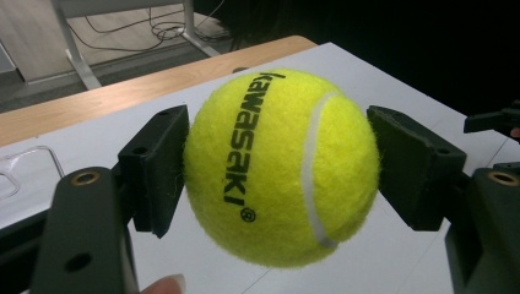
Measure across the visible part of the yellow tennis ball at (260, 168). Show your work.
Physical span ≈ 6.6 cm
Opposite edges: (185, 168), (379, 168)
Span in pixels = 379 − 185 = 194 px
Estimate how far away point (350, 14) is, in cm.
130.2
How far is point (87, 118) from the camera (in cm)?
39.3
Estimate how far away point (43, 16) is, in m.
1.987
